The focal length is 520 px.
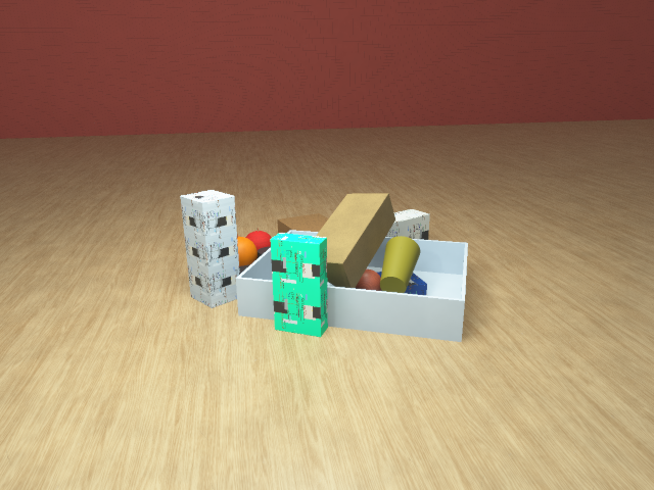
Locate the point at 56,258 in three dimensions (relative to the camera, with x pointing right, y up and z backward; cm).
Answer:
(-65.4, -3.3, -126.5)

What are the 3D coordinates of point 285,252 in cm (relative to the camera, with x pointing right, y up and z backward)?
(-6.8, -1.3, -85.5)

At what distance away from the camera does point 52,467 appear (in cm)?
60.3

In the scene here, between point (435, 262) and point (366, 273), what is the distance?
219 mm

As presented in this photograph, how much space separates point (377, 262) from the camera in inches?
46.31

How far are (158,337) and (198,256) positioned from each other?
170 millimetres

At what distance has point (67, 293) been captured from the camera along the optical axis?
1.069 meters

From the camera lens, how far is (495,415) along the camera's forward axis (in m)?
0.682

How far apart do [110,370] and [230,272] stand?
0.950ft

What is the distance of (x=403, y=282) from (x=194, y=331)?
0.381 m

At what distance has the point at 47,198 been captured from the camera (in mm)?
1854

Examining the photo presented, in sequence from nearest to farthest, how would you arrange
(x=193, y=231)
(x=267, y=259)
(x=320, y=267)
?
(x=320, y=267), (x=193, y=231), (x=267, y=259)

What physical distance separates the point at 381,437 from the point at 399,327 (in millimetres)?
265

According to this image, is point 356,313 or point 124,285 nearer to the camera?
point 356,313

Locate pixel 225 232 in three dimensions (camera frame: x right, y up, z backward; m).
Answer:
(-0.190, 0.024, -0.976)

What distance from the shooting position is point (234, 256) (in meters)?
1.005

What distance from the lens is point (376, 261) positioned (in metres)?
1.176

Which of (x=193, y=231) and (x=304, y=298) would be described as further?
(x=193, y=231)

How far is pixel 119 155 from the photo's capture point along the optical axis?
108.09 inches

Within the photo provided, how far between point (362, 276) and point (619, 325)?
0.459 meters

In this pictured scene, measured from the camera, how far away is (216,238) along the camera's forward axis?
3.165 ft

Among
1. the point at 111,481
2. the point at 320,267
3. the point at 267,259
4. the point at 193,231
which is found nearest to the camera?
the point at 111,481

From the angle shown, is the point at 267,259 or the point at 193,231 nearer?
the point at 193,231
